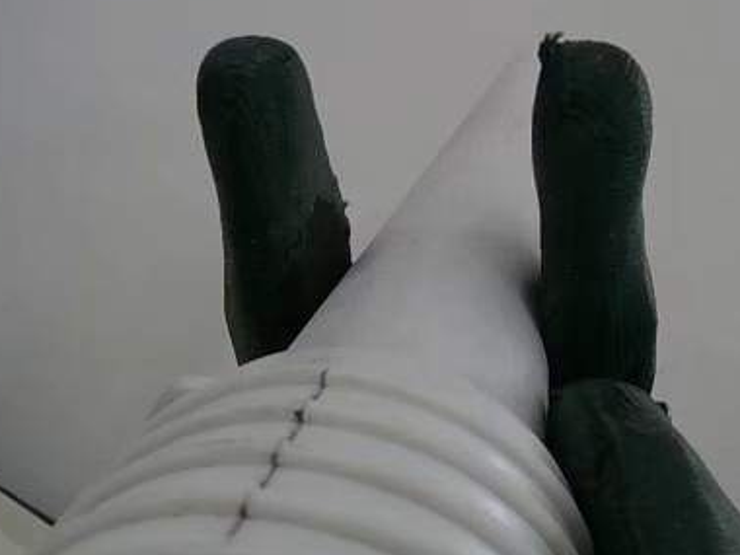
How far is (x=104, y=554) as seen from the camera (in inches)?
2.81

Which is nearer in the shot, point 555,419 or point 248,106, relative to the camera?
point 555,419

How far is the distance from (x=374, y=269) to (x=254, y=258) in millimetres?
17

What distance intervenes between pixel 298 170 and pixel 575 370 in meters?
0.04

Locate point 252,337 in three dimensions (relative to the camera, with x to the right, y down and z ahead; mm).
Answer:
(-15, 8, 106)

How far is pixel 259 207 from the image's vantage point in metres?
0.10

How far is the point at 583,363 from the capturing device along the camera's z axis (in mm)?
92

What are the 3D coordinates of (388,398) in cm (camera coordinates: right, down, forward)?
(0.2, 1.1, 7.4)

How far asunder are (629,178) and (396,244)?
3.1 cm

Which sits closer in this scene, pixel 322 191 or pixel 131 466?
pixel 131 466

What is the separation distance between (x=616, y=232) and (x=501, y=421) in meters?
0.03

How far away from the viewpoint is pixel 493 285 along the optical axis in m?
0.09

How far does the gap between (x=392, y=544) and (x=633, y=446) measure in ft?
0.08

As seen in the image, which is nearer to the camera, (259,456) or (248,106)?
(259,456)

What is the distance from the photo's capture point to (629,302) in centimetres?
9.1

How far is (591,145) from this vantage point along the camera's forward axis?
8.6 centimetres

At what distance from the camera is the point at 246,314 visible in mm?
107

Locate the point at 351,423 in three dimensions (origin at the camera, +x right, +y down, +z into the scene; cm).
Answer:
(-0.2, 1.4, 7.7)

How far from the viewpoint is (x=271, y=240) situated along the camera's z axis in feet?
0.34

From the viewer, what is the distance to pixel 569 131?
3.42 inches
